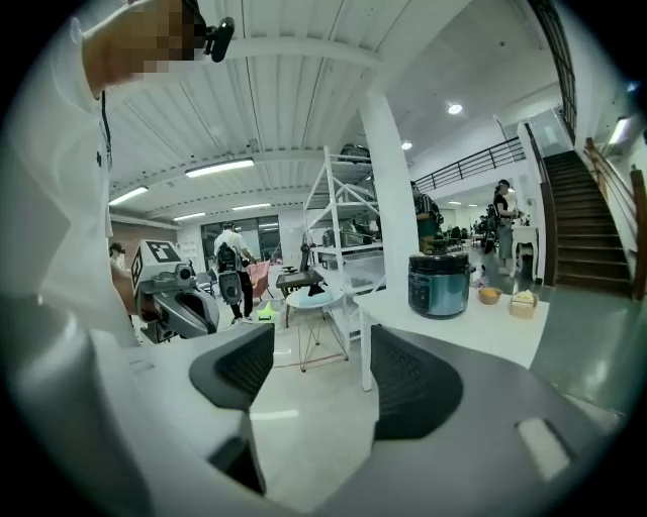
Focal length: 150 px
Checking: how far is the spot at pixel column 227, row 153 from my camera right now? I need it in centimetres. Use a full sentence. The spot at pixel column 227, row 153 is at a depth of 186.7 centimetres.
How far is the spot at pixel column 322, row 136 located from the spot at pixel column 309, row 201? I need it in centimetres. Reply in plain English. Straight-line distance, the spot at pixel column 322, row 136 to the spot at pixel column 309, row 201: 117.8 centimetres.
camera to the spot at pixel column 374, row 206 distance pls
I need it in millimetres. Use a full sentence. The z-distance from the camera to the spot at pixel column 374, row 206 is 1489 millimetres.
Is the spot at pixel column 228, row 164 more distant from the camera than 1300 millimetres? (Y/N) Y
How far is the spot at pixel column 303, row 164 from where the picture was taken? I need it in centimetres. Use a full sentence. Relative to the camera, the spot at pixel column 303, row 164 sits at a depth of 316.6 centimetres.
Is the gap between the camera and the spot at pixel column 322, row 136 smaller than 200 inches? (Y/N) Y
